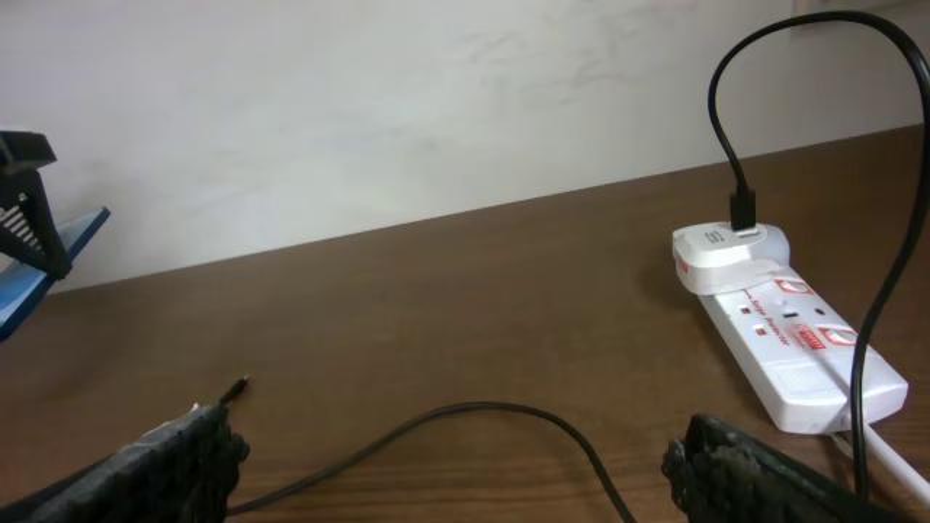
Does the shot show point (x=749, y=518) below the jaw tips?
yes
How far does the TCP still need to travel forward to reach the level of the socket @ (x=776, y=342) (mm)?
167 mm
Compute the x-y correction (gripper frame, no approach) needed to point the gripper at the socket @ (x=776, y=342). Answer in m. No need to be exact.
right: 0.19 m, down: 0.09 m
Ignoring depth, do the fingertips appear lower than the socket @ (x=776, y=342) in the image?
yes
